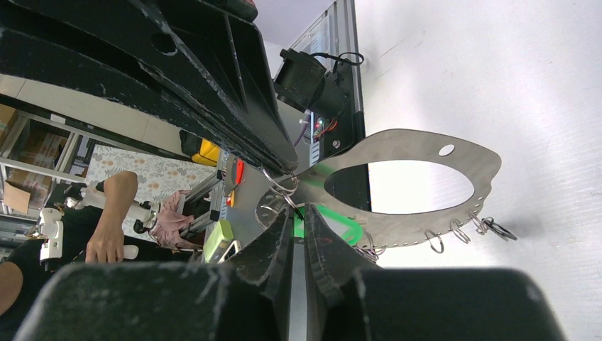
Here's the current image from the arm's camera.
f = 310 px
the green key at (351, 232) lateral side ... right
